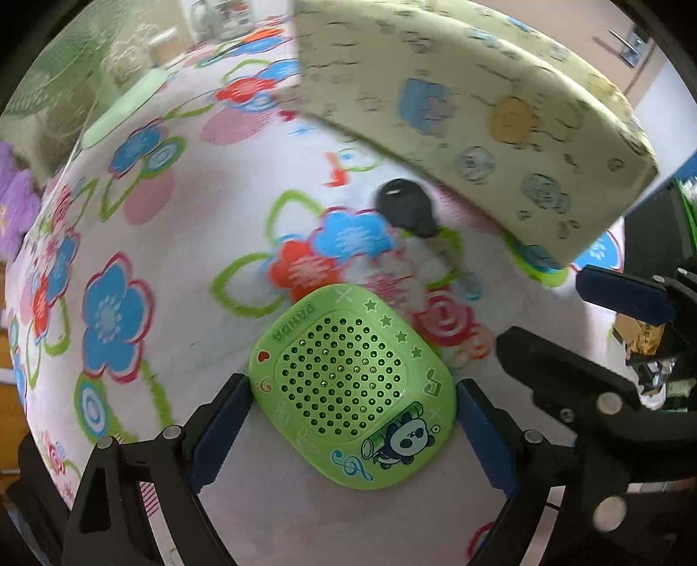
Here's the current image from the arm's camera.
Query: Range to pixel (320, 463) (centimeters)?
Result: 9.7cm
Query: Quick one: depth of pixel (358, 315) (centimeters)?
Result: 11.6cm
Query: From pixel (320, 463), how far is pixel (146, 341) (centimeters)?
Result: 11.6cm
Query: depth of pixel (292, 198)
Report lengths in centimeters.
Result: 14.1cm
